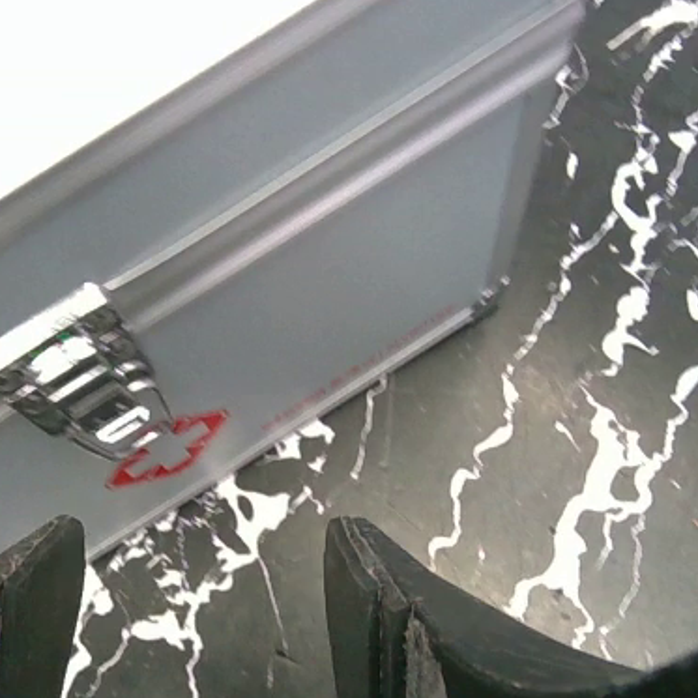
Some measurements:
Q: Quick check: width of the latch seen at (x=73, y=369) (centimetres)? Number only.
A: 2.7
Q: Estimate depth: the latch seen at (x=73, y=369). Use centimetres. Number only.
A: 14.2
